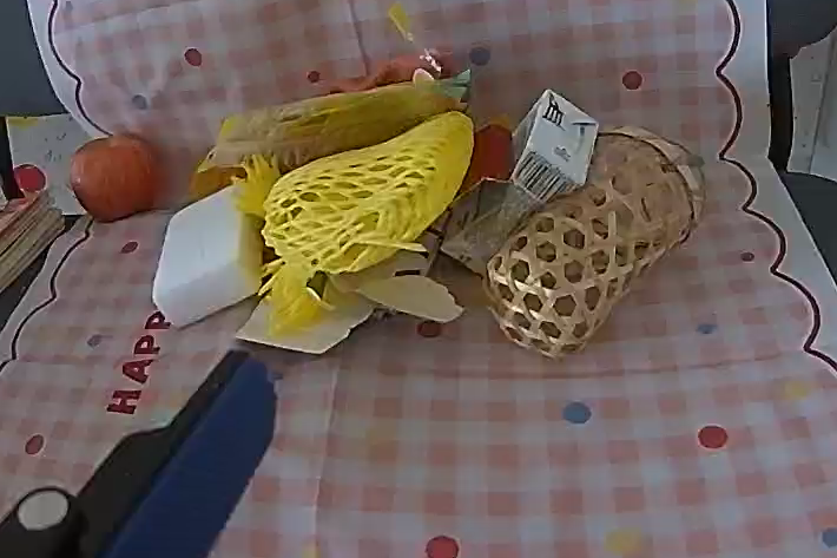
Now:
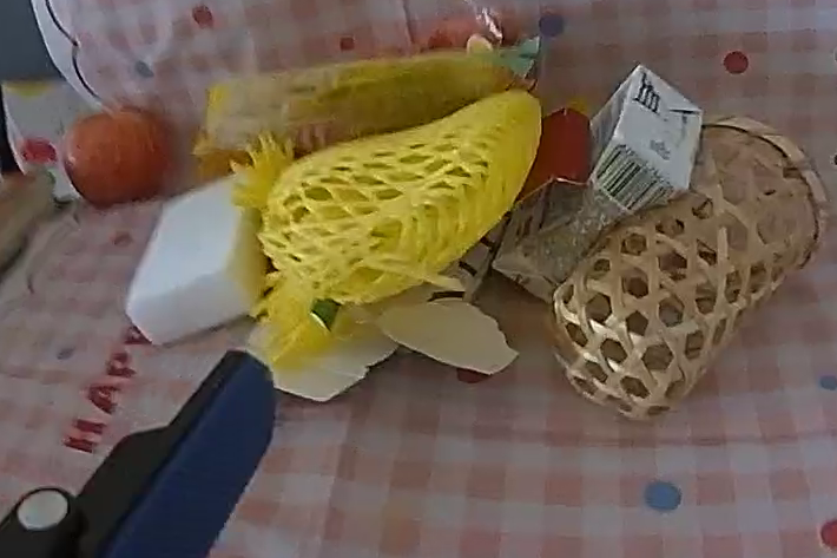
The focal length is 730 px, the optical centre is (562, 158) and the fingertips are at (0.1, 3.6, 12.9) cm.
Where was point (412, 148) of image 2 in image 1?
[377, 159]
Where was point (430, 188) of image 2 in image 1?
[394, 188]
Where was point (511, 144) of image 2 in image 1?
[451, 154]
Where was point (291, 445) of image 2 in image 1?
[295, 391]
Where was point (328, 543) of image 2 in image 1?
[329, 459]
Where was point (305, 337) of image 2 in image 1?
[303, 308]
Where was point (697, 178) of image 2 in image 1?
[592, 175]
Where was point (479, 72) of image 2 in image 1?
[424, 99]
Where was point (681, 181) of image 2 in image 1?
[580, 177]
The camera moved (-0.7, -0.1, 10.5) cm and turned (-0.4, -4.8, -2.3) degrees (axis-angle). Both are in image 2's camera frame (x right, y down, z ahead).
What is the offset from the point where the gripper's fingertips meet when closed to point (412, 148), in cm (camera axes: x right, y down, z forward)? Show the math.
Same point in image 1: (377, 159)
Lens distortion: too large to triangulate
Depth by eye ≈ 29.9 cm
Right of the camera ≈ -6.3 cm
Down from the camera ≈ -0.4 cm
From the fingertips = (right, down, depth) - fingertips = (-6.3, -0.4, 29.9) - (0.1, 3.6, 12.9) = (-6.4, -4.0, 17.0) cm
Between the fingers? no
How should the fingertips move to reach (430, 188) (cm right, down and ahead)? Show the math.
Same point in image 1: (394, 188)
Lens distortion: too large to triangulate
Depth by eye ≈ 26.4 cm
Right of the camera = (x - centre x) · depth / focal length = (430 - 562) · 26.4 / 730 = -4.8 cm
Down from the camera = (y - centre y) · depth / focal length = (188 - 158) · 26.4 / 730 = 1.1 cm
From the fingertips = (right, down, depth) - fingertips = (-4.8, 1.1, 26.4) - (0.1, 3.6, 12.9) = (-4.9, -2.5, 13.5) cm
Between the fingers? no
